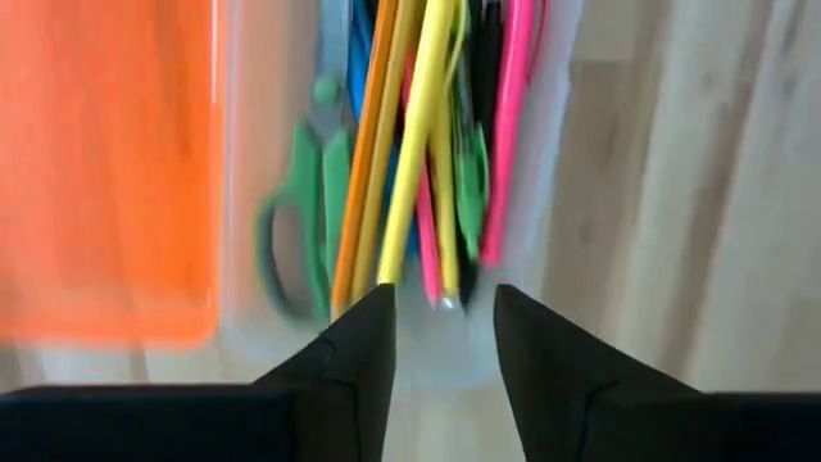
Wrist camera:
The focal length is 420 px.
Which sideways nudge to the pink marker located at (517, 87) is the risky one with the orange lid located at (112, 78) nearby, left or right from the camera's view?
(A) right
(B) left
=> (B)
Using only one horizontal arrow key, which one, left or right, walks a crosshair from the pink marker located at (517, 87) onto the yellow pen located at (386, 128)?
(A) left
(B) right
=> (A)
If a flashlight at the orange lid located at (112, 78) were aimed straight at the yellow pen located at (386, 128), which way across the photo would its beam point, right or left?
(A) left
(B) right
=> (B)
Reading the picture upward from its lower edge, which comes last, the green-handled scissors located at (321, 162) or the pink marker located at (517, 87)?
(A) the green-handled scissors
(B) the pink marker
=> (B)
